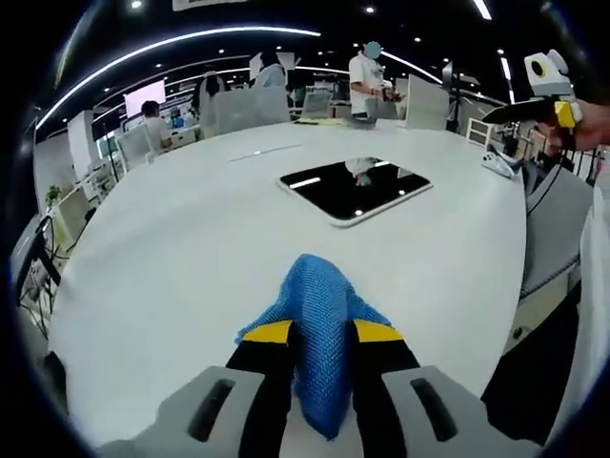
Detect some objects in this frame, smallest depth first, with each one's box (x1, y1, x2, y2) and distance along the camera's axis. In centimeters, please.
- black tablet: [280, 157, 432, 226], 27.4 cm
- gray office chair: [214, 87, 291, 135], 94.8 cm
- gray office chair: [365, 98, 398, 120], 144.8 cm
- gray office chair: [301, 91, 333, 118], 239.7 cm

